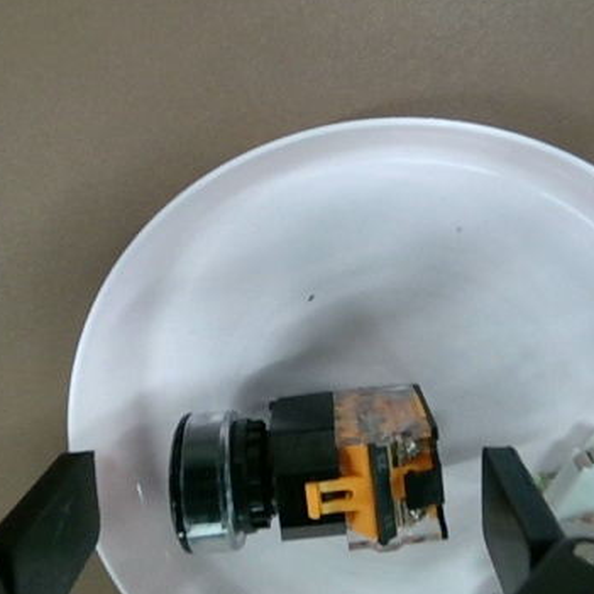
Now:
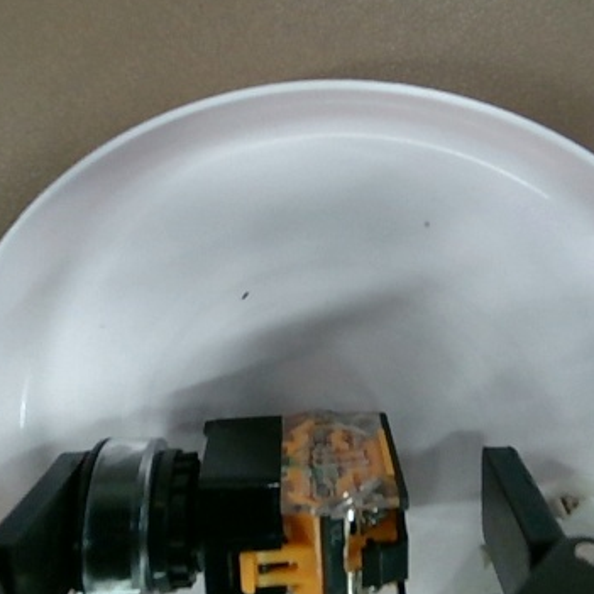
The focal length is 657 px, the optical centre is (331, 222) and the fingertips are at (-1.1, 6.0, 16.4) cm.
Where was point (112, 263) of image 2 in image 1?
[199, 279]
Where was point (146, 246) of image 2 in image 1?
[225, 264]
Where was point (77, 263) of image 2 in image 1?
[171, 280]
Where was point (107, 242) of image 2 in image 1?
[195, 262]
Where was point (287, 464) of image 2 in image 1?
[339, 419]
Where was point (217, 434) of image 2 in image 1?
[279, 406]
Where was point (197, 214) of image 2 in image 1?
[268, 234]
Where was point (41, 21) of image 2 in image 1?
[134, 83]
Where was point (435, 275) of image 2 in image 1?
[466, 271]
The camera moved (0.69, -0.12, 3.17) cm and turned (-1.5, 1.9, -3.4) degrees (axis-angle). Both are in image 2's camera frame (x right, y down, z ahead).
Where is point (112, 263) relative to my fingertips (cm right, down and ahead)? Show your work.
In image 1: (199, 279)
Lens distortion: small
Without the rotation = (199, 279) rotated by (1.5, -1.9, 3.4) degrees = (174, 253)
Parallax in x = 174 - 112 = 62 px
Pixels from centre = 174 - 331 = -157 px
Depth = (focal length * move right - pixels from centre * move ahead) / parallax = (657 * 0.69 - (-157) * 3.17) / 62 = (453.33 - (-497.69)) / 62 = 951.02 / 62 = 15.3 cm
Right of the camera = (x - centre x) * depth / focal length = (112 - 331) * 15.3 / 657 = -5.1 cm
Down from the camera = (y - centre y) * depth / focal length = (263 - 222) * 15.3 / 657 = 1.0 cm
From the fingertips = (right, down, depth) - fingertips = (-5.1, 1.0, 15.3) - (-1.1, 6.0, 16.4) = (-4.0, -5.0, -1.1) cm
Between the fingers? no
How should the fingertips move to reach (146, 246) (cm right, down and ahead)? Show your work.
In image 1: (225, 264)
Lens distortion: small
Without the rotation = (225, 264) rotated by (1.5, -1.9, 3.4) degrees = (201, 240)
Parallax in x = 201 - 146 = 55 px
Pixels from centre = 201 - 331 = -130 px
Depth = (focal length * move right - pixels from centre * move ahead) / parallax = (657 * 0.69 - (-130) * 3.17) / 55 = (453.33 - (-412.1)) / 55 = 865.43 / 55 = 15.7 cm
Right of the camera = (x - centre x) * depth / focal length = (146 - 331) * 15.7 / 657 = -4.4 cm
Down from the camera = (y - centre y) * depth / focal length = (246 - 222) * 15.7 / 657 = 0.6 cm
From the fingertips = (right, down, depth) - fingertips = (-4.4, 0.6, 15.7) - (-1.1, 6.0, 16.4) = (-3.3, -5.4, -0.7) cm
Between the fingers? no
